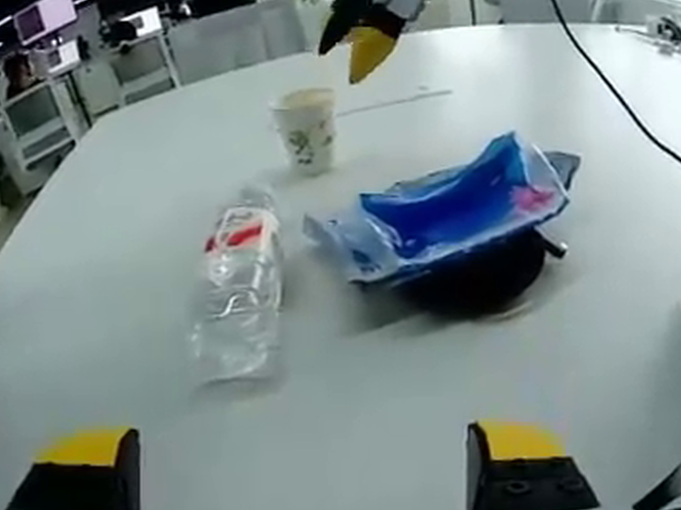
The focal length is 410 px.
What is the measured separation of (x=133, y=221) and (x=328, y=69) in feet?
1.903

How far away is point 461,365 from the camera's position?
22.4 centimetres

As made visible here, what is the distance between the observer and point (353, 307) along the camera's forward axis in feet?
0.898

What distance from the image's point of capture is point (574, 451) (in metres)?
0.166

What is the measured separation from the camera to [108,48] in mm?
2179

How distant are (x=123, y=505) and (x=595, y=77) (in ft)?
2.826

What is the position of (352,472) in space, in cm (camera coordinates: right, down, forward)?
(0.8, 11.0, 18.4)

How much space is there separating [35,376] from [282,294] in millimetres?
224

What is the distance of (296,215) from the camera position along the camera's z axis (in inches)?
14.75

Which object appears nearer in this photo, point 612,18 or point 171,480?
point 171,480

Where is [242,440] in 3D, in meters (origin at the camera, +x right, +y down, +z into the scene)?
(-0.053, 0.104, 0.205)

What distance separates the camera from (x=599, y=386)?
19.1 cm

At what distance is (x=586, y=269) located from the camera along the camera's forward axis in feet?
0.862

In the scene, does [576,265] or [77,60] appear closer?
[576,265]

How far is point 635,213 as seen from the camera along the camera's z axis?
0.299 metres

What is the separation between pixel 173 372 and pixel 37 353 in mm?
155

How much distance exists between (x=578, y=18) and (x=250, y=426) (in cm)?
300.8

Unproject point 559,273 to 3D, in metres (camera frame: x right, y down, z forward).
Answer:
(0.161, 0.013, 0.265)

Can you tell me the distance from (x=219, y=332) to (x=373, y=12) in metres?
0.261

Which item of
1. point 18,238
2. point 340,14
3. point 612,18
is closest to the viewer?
point 340,14

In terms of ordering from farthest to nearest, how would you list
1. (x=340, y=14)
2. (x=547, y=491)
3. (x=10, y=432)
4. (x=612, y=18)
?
(x=612, y=18) → (x=340, y=14) → (x=10, y=432) → (x=547, y=491)

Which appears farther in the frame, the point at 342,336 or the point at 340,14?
the point at 340,14

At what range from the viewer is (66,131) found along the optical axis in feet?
7.376
